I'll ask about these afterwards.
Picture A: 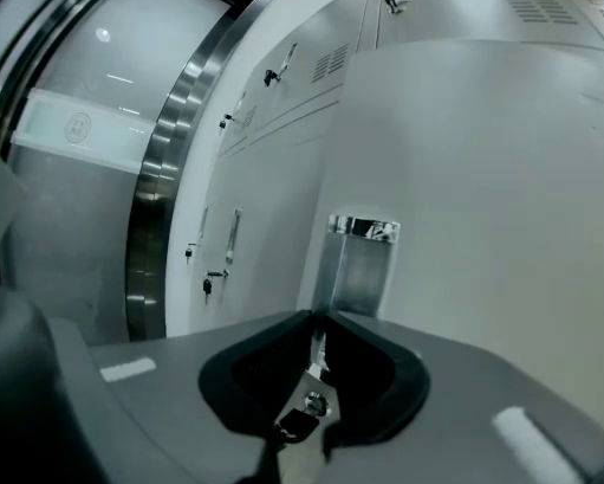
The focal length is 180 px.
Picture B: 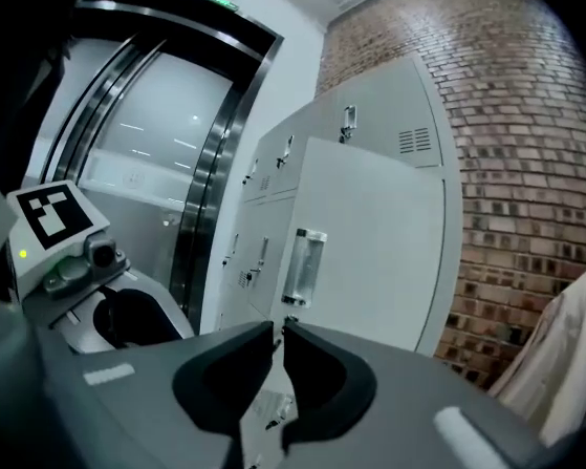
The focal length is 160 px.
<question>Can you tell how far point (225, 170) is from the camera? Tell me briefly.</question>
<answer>Depth: 808 mm.</answer>
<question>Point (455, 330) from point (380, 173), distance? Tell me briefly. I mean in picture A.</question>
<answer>Just about 124 mm.</answer>
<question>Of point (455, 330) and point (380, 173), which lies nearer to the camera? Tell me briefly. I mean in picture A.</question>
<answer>Point (455, 330) is closer to the camera.</answer>
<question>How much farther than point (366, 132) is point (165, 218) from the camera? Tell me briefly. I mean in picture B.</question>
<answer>Around 427 mm, I think.</answer>
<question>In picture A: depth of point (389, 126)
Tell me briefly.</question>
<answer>The camera is 122 mm from point (389, 126).</answer>
